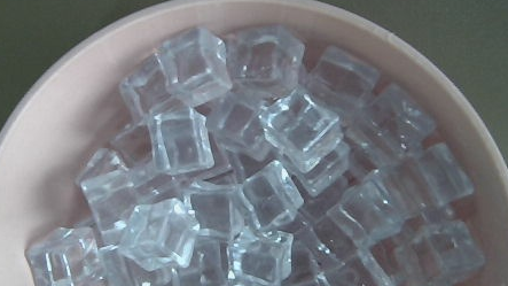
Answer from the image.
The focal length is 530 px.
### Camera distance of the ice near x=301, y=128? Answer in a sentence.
Along the camera's viewing axis, the ice near x=301, y=128 is 207 mm out.

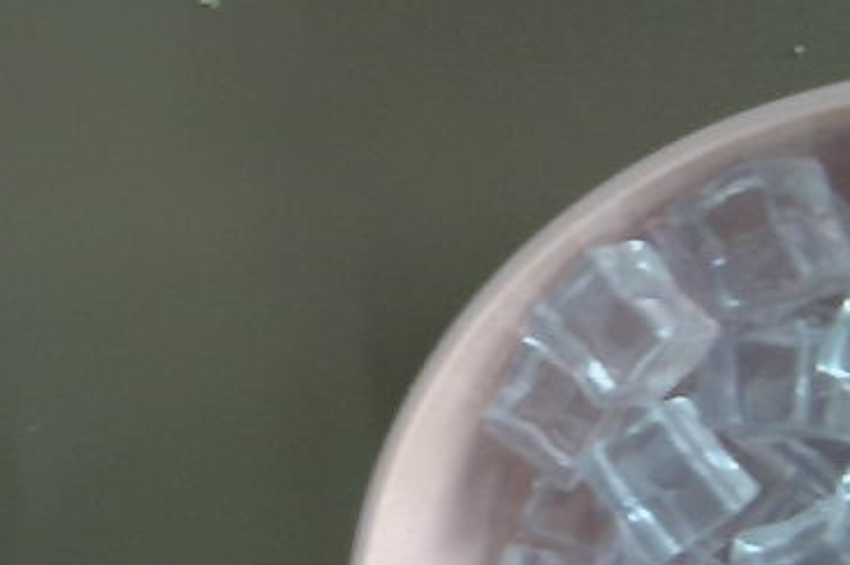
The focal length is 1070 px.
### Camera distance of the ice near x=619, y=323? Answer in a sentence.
Along the camera's viewing axis, the ice near x=619, y=323 is 189 mm out.

